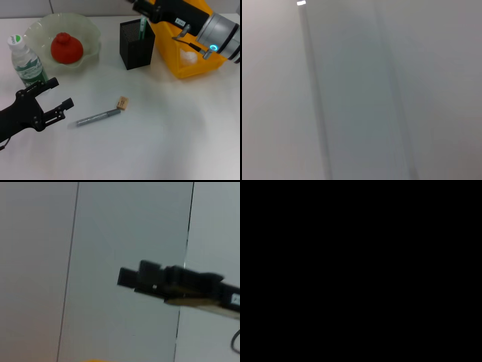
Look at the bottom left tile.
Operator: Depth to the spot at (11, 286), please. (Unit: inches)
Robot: ~22.6 inches.
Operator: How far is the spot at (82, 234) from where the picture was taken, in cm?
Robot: ~68.9 centimetres.
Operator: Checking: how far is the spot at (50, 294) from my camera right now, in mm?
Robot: ~635 millimetres.
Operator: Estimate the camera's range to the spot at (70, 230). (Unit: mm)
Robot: ~666 millimetres.
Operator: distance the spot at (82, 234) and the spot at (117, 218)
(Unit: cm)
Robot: ~10.3 centimetres.
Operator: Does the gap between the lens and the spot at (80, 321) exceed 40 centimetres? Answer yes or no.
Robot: Yes.
